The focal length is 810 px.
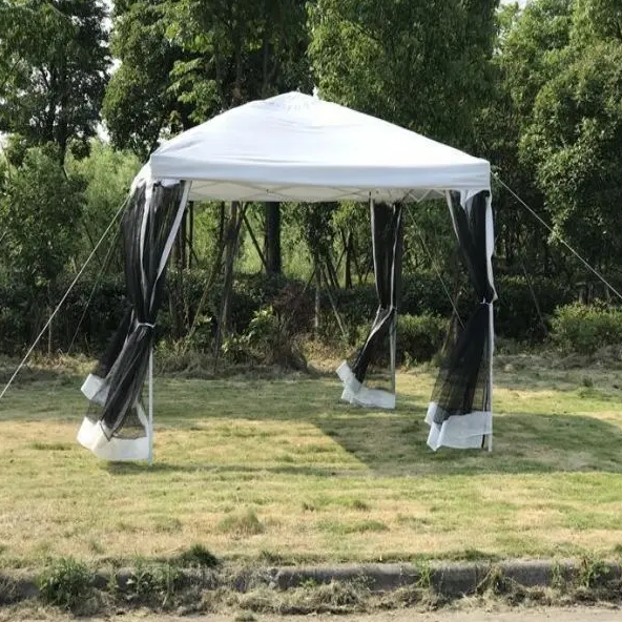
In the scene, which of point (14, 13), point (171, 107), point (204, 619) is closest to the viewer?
point (204, 619)

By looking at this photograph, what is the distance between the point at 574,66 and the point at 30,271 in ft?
27.5

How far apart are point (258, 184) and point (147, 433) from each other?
77.3 inches

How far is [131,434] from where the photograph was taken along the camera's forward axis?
5558mm

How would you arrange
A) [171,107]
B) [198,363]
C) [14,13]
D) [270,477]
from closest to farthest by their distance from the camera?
[270,477] → [14,13] → [198,363] → [171,107]

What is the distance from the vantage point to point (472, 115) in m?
11.1

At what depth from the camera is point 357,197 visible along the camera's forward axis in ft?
28.1

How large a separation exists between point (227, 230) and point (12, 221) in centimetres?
278

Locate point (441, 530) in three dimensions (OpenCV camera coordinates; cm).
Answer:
(70, 117, 434)

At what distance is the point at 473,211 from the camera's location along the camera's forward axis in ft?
20.4

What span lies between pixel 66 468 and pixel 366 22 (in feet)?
25.8

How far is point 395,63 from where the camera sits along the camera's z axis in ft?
34.0

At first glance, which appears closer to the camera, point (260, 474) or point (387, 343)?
point (260, 474)

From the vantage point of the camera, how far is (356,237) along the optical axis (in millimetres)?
14128

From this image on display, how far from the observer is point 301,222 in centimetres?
1336

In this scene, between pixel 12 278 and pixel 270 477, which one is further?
pixel 12 278

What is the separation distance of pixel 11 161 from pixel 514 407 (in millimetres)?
7901

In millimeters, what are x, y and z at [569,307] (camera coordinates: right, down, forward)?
(3962, -56, 12412)

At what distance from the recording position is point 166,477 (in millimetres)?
5290

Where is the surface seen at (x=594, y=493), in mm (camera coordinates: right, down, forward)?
(1786, 1149, 5127)

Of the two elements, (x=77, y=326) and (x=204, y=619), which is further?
(x=77, y=326)

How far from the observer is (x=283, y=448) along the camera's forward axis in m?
6.34

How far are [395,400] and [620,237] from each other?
5.46 metres
